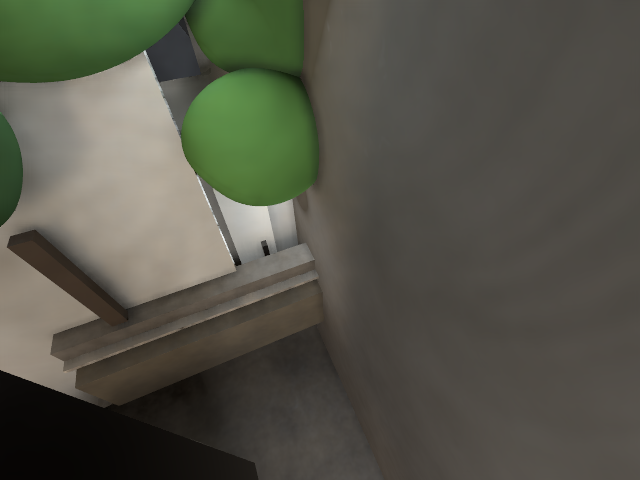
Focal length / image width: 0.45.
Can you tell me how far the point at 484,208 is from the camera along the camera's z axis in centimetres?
40.9

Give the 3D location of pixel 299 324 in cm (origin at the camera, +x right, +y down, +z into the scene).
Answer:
(-12.7, 52.4, 186.1)

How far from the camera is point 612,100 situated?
0.247m

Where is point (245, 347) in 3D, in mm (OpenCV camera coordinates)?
(-444, 641, 1789)

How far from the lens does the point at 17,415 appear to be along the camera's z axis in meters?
0.273

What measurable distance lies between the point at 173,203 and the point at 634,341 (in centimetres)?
122.9

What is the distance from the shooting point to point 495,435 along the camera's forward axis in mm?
557

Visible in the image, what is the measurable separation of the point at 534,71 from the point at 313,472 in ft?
7.102

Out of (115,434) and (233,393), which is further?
(233,393)

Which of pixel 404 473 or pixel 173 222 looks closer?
pixel 173 222

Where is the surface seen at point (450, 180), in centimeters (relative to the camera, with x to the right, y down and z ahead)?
(19.7, -9.0, 45.3)

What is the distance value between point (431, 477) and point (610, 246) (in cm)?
103.0

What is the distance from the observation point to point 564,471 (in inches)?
16.80

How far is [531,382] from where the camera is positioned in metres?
0.431

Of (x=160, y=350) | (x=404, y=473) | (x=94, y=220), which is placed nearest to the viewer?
(x=94, y=220)

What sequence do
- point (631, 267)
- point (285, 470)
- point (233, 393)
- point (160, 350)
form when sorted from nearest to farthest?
point (631, 267) < point (160, 350) < point (285, 470) < point (233, 393)

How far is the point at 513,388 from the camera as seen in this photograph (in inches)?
18.52

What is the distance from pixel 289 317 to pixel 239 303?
0.331 meters

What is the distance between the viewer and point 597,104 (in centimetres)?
25.7

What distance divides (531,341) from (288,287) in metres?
1.282

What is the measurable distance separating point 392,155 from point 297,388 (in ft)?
6.379

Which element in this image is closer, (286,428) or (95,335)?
(95,335)

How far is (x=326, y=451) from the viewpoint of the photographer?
1.850 metres
